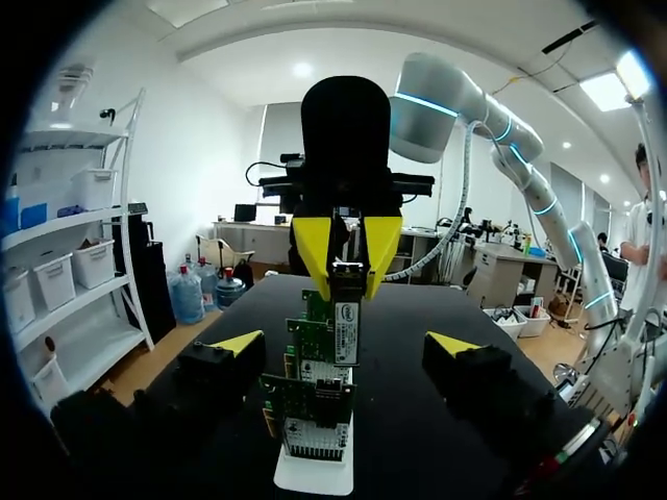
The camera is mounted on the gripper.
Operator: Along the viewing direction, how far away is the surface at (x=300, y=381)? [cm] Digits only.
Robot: 12.1
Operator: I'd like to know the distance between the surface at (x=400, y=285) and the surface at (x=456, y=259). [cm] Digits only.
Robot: 189.9
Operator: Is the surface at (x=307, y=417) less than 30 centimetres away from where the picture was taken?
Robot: Yep.
